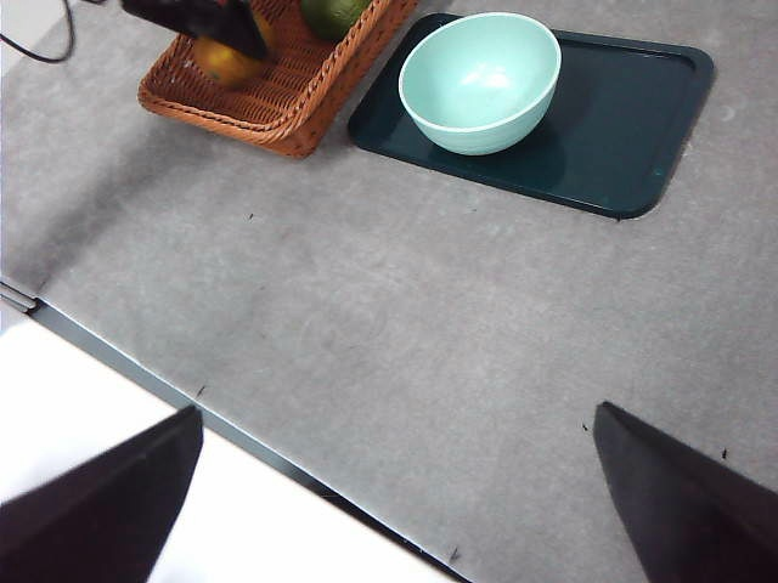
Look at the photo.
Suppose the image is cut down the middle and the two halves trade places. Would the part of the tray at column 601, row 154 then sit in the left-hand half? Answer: yes
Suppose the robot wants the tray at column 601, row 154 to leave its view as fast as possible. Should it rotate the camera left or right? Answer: left
